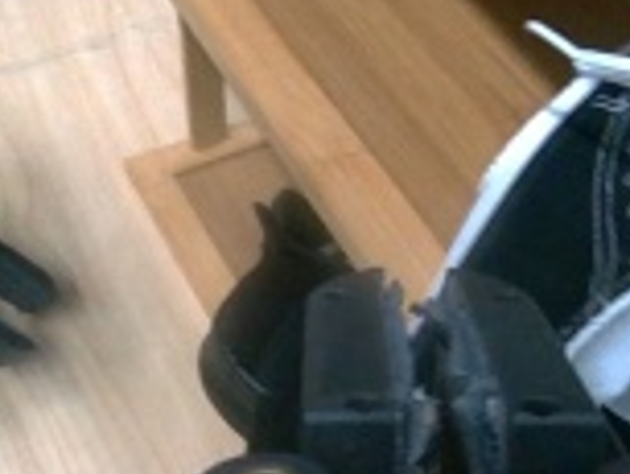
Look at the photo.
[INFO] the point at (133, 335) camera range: 0.432 m
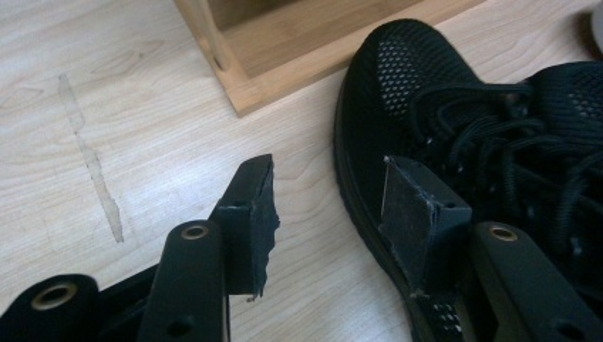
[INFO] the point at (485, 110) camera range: 0.153 m
